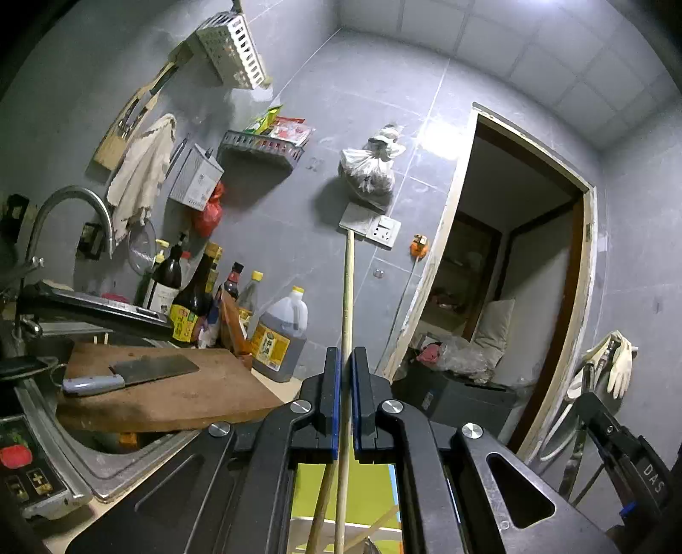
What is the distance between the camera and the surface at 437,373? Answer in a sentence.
The surface at 437,373 sits about 119.6 centimeters away.
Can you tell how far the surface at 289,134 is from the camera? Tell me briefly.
71.0 centimeters, roughly.
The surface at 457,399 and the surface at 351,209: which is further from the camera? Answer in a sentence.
The surface at 457,399 is the more distant one.
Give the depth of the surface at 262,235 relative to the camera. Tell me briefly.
About 76.8 centimeters from the camera.
